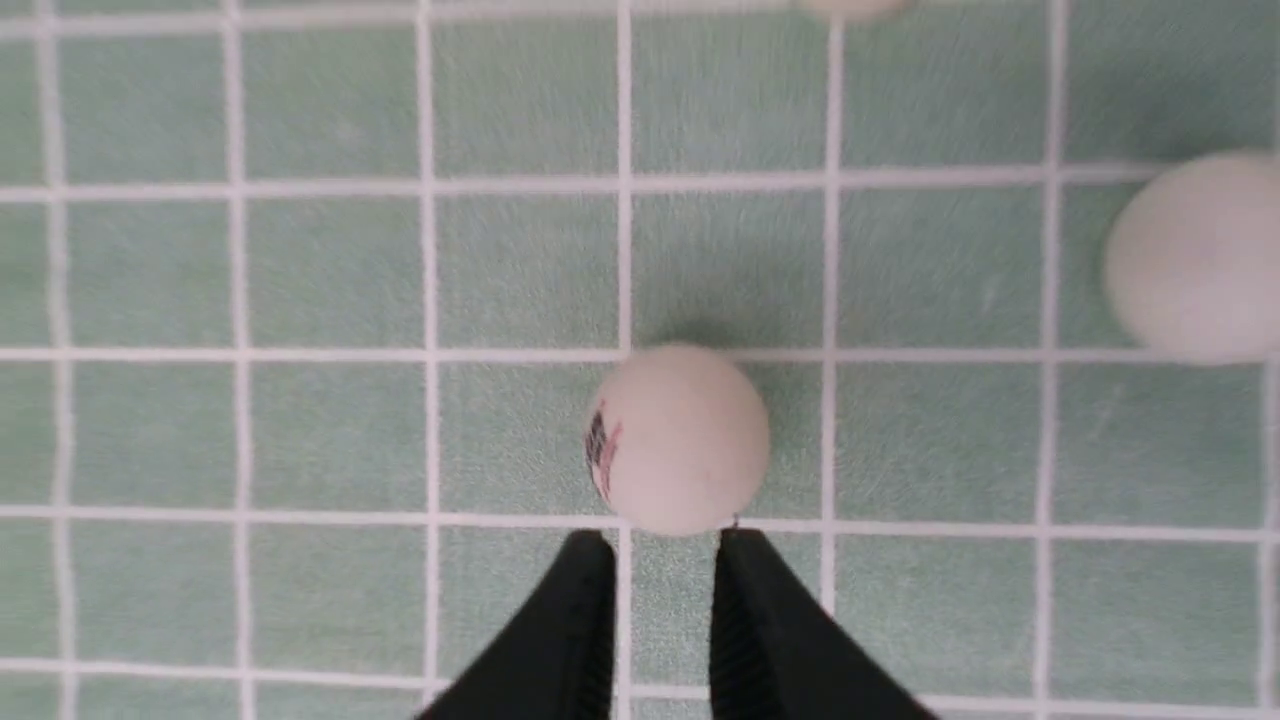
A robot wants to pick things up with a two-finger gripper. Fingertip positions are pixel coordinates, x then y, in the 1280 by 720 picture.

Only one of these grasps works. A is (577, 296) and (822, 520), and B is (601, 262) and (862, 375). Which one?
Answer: A

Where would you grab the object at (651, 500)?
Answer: [[554, 369], [808, 487]]

